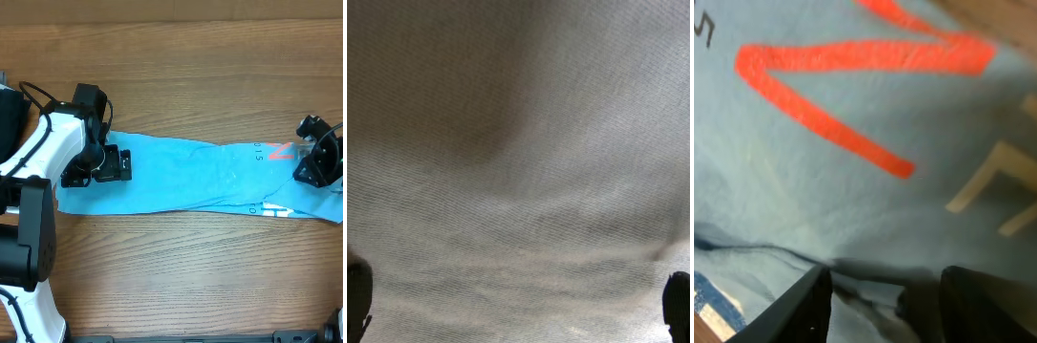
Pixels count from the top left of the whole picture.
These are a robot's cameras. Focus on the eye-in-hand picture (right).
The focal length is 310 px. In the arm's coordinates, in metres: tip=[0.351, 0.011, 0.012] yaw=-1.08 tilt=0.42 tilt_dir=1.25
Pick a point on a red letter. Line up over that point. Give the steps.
Red letter: at (860, 67)
Where the gripper would land: (883, 283)
Gap right in the image: about -0.001 m
Gap up in the image: about 0.062 m
Image right, in the arm's axes = (cos(yaw), sin(yaw)) = (cos(-1.08), sin(-1.08)) = (0.471, -0.882)
Image up, in the arm's axes = (-sin(yaw), cos(yaw)) = (0.882, 0.471)
Move = gap right * image right + gap up * image up = -0.001 * (0.471, -0.882) + 0.062 * (0.882, 0.471) = (0.054, 0.030) m
Goal = tip + move = (0.351, 0.011) + (0.054, 0.030) = (0.405, 0.041) m
Length of the move = sqrt(0.054^2 + 0.030^2) = 0.062 m
Lined up to begin with (within 0.02 m)? 0.062 >= 0.02, so no
